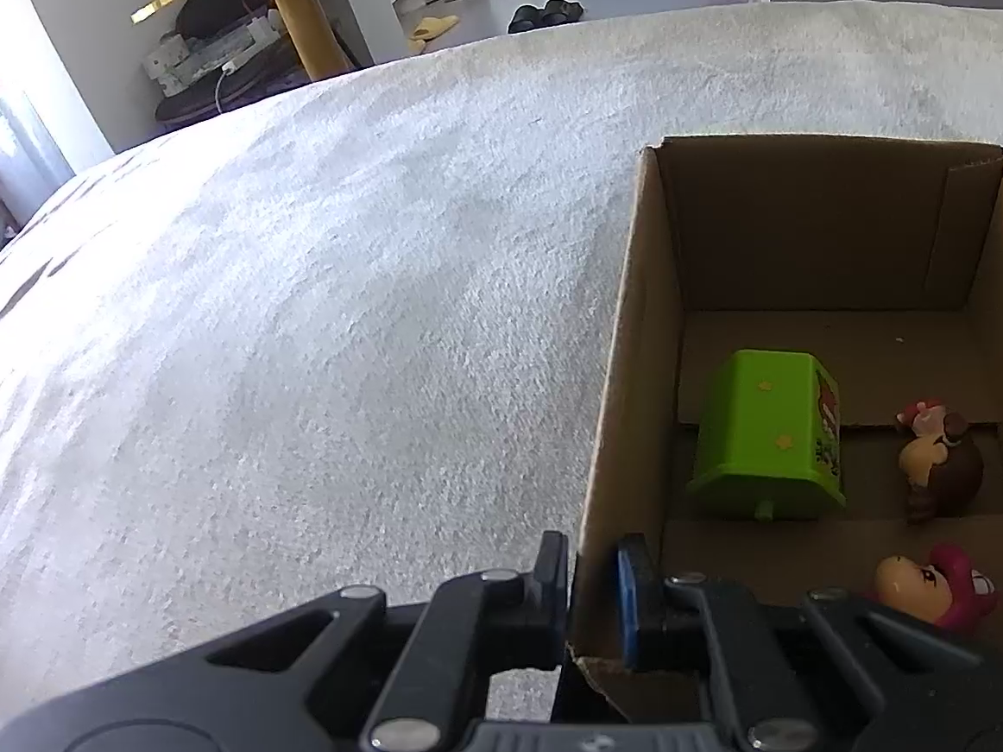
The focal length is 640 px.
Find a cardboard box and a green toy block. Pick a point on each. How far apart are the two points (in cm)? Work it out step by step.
Cardboard box: at (921, 268), depth ≈ 23.7 cm
Green toy block: at (767, 459), depth ≈ 18.5 cm
Offset in the image plane ≈ 10.9 cm
Depth offset = 23.7 - 18.5 = 5.2 cm
Total distance = sqrt(offset in the image plane^2 + depth offset^2) = sqrt(10.9^2 + 5.2^2) = 12.1 cm
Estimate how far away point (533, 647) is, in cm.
9.7
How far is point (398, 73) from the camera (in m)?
0.66
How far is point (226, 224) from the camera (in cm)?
51.0
